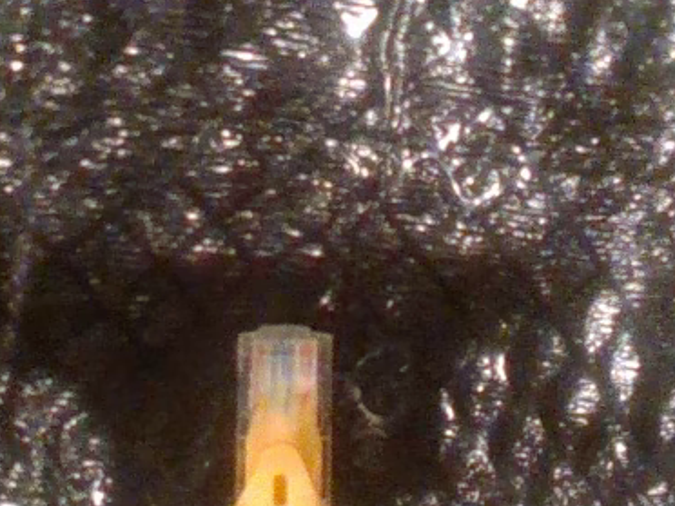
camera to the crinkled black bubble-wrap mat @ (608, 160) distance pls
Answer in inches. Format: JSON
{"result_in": 5.4}
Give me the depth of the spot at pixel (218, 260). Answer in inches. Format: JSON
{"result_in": 5.3}
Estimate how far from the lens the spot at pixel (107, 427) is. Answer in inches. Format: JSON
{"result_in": 5.4}
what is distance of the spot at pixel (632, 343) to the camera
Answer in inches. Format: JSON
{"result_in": 5.7}
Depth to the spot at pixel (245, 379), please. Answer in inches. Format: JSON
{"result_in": 5.3}
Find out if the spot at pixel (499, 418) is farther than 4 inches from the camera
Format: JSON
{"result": true}
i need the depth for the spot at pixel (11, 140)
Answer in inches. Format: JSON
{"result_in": 5.0}
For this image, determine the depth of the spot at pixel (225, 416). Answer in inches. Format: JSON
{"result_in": 5.5}
